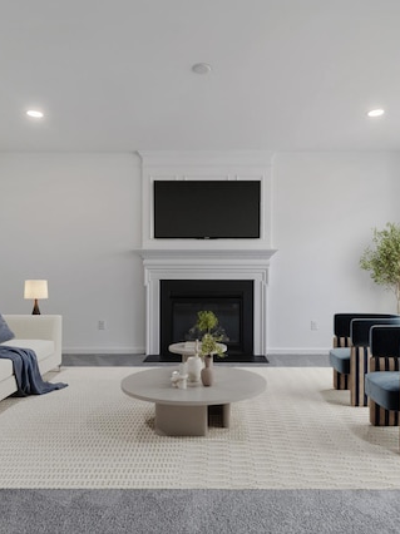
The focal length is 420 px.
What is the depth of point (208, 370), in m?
3.109
